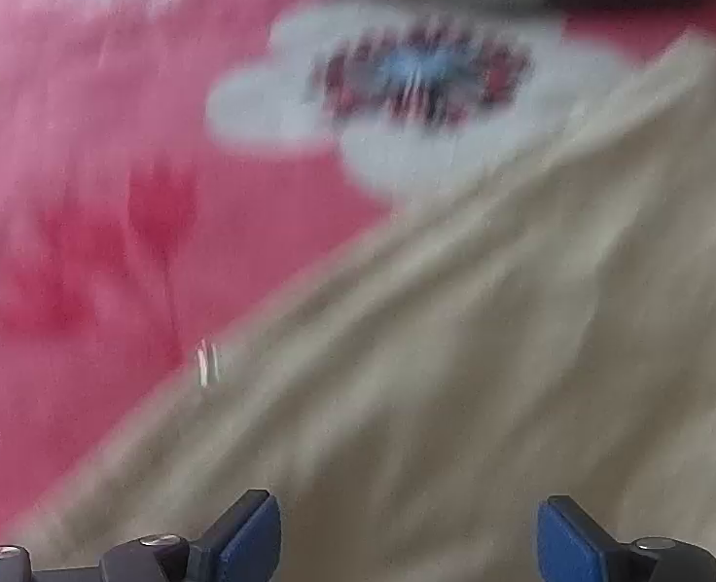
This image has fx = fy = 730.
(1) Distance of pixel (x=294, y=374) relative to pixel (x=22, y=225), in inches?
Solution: 7.6 in
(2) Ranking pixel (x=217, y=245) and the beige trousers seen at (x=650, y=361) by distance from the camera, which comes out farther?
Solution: pixel (x=217, y=245)
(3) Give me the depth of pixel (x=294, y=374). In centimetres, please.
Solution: 20.6 cm
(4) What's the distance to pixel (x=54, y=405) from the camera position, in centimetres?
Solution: 24.5 cm
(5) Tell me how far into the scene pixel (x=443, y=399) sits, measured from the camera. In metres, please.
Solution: 0.198 m
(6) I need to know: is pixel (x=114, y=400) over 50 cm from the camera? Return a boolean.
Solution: false
